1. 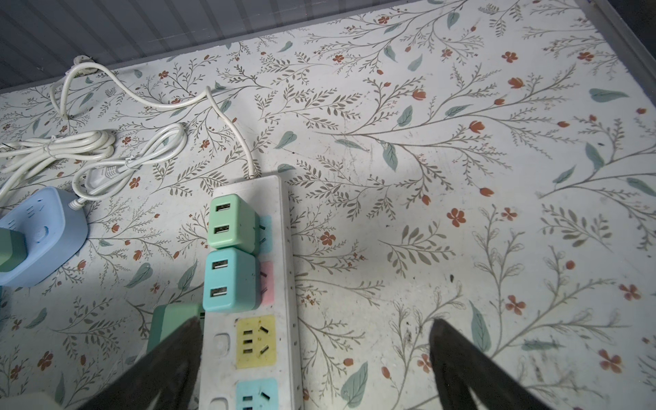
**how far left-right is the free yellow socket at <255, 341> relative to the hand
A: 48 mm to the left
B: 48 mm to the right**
A

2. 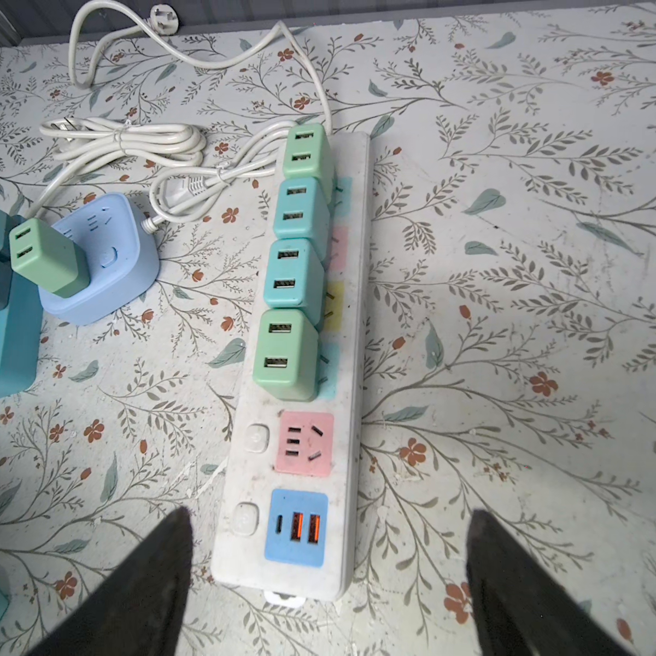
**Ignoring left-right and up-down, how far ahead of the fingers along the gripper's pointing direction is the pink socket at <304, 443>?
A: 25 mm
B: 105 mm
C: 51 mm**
B

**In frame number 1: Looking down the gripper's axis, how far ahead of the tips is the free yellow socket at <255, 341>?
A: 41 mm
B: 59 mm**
B

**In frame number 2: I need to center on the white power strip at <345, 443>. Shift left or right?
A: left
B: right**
B

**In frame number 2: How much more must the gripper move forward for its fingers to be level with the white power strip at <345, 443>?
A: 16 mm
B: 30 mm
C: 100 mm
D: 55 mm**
C

